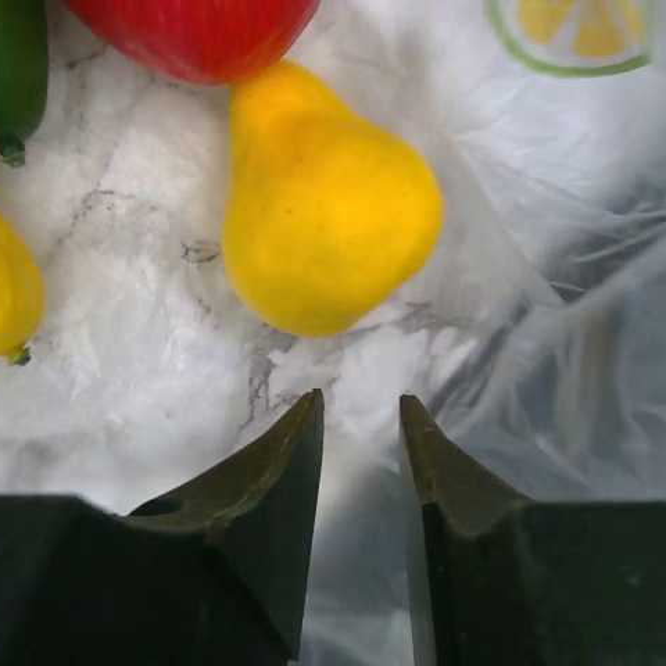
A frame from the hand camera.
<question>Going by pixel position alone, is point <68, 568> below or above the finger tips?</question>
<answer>Below</answer>
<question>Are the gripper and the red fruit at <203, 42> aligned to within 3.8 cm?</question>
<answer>No</answer>
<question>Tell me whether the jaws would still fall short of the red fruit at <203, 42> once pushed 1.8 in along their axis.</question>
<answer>Yes</answer>
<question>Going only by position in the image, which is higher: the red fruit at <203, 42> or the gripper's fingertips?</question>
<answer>The red fruit at <203, 42></answer>
